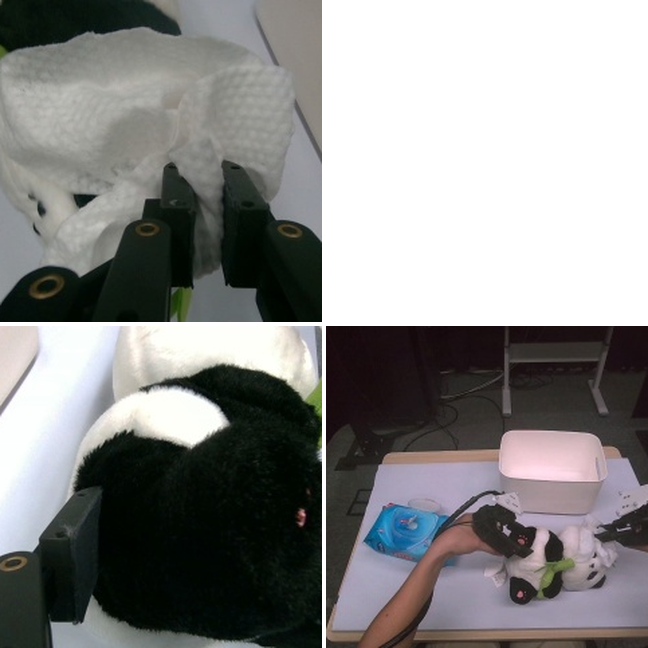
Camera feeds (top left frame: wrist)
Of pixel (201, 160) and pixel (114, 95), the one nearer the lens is pixel (201, 160).
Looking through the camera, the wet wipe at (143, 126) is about 11 centimetres away.
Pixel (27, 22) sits 18 centimetres from the camera.
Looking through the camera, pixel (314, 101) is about 23 centimetres away.
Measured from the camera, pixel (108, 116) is 10 centimetres away.
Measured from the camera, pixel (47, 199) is 12 centimetres away.
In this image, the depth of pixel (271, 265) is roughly 6 centimetres.
